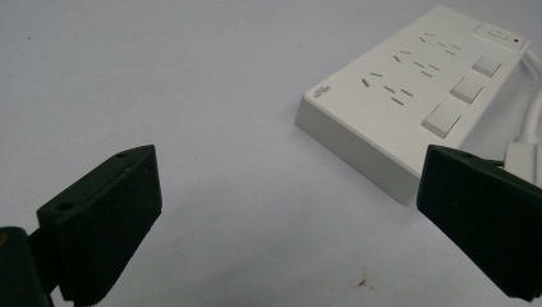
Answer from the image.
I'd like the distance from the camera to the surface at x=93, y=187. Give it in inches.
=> The surface at x=93, y=187 sits about 2.5in away.
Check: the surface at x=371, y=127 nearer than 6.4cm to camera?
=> no
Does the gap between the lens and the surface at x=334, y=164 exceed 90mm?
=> yes
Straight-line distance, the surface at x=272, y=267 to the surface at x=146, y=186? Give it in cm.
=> Around 7.2cm.
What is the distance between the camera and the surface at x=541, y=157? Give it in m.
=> 0.149m.
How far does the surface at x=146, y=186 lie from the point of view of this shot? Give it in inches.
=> I'd say 3.2in.
